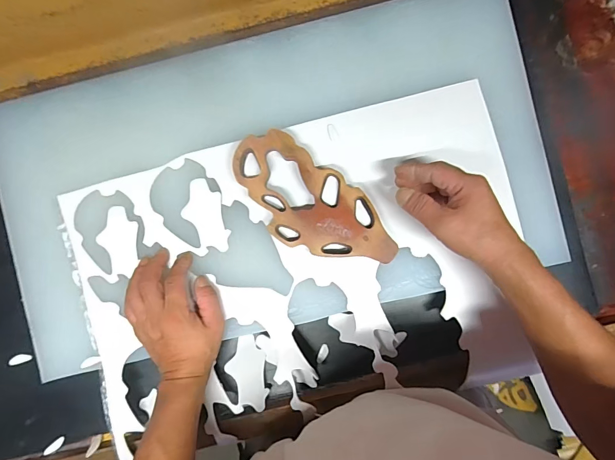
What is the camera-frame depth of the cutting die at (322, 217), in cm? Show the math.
Edge pixels: (237, 146), (390, 262)
Real size across the line of sight ≈ 23.8 cm
Size in pixels = √((390 − 237)² + (262 − 146)²) = 192 px
Focal length ≈ 370 px
Distance = focal length × real size ÷ size in pixels = 370 × 23.8 ÷ 192 = 45.9 cm
